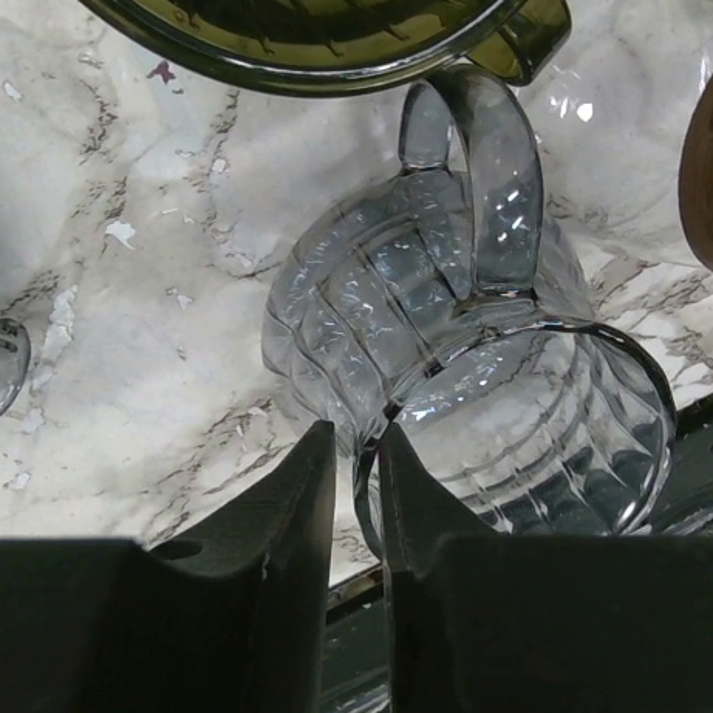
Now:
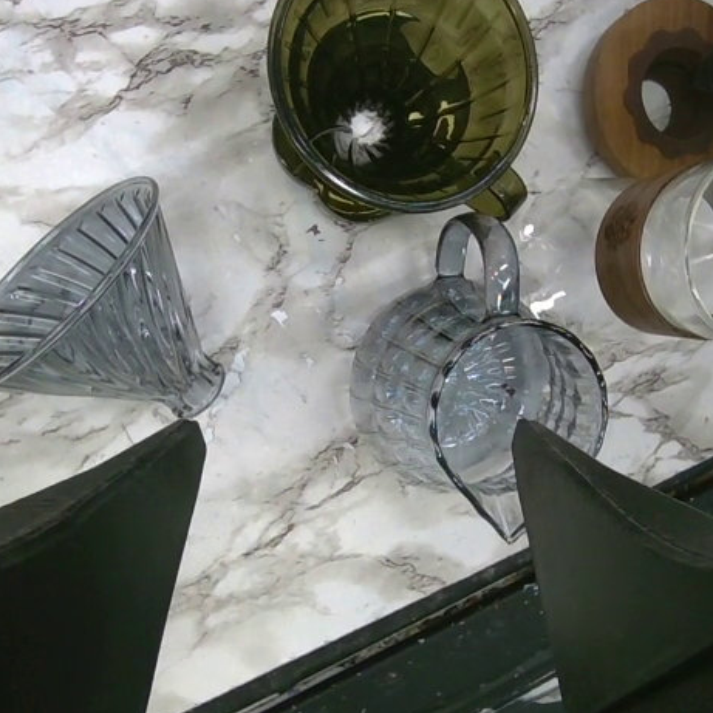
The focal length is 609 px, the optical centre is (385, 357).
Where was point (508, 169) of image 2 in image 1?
out of view
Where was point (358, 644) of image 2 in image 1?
hidden
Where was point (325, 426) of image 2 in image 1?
[220, 389]
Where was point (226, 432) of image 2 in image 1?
[64, 412]
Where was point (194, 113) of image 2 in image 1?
out of view
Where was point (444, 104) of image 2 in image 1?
out of view
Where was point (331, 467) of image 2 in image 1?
[235, 441]
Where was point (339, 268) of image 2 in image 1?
[217, 143]
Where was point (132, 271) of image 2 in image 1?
out of view
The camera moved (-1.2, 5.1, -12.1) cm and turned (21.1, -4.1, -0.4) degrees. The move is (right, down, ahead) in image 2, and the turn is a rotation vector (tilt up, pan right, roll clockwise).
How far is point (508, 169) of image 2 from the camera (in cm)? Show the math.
Same point in image 1: out of view, so can't triangulate
Depth ≈ 24.2 cm
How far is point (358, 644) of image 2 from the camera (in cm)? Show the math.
Same point in image 1: hidden, so can't triangulate
Depth ≈ 33.7 cm
